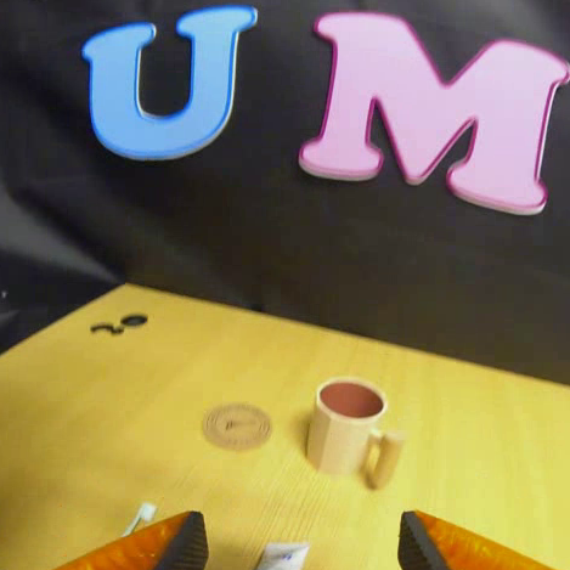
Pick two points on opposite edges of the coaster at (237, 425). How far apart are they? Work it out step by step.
True size ≈ 8.5 cm
Opposite edges: (203, 427), (270, 427)
Size in pixels = 270 - 203 = 67 px
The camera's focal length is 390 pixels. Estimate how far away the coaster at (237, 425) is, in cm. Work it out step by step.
Distance from the camera = focal length * true size / size in pixels = 390 * 8.5 / 67 = 49.5 cm
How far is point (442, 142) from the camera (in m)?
0.44
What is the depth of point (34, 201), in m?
0.64
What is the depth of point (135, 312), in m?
0.75
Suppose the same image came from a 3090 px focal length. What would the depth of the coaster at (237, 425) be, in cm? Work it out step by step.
Distance from the camera = focal length * true size / size in pixels = 3090 * 8.5 / 67 = 392.0 cm
